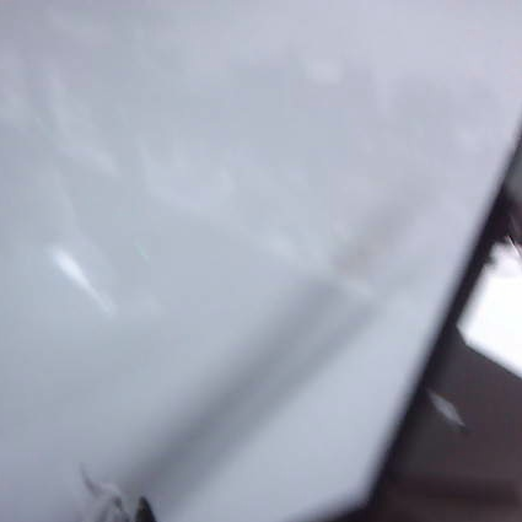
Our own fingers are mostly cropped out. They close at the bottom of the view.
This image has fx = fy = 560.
The lateral offset of the whiteboard @ (85, 246) from the gripper fingertips is 6.0 centimetres to the left.
The along-axis distance from the fingertips to the whiteboard @ (85, 246) works out to 29.2 centimetres.
